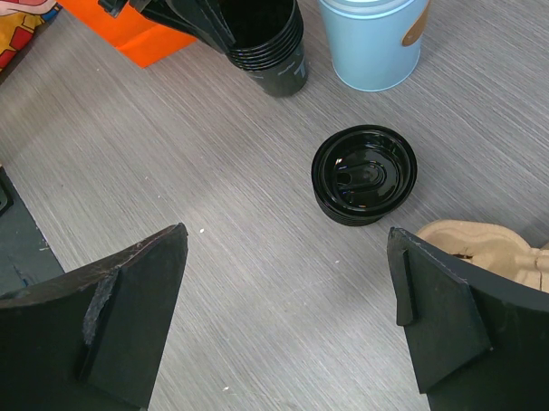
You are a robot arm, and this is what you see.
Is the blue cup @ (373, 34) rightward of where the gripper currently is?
yes

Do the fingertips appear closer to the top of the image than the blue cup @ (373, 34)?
no

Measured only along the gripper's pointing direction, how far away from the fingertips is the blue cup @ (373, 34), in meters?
about 0.234 meters

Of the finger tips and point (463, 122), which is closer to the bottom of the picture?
the finger tips

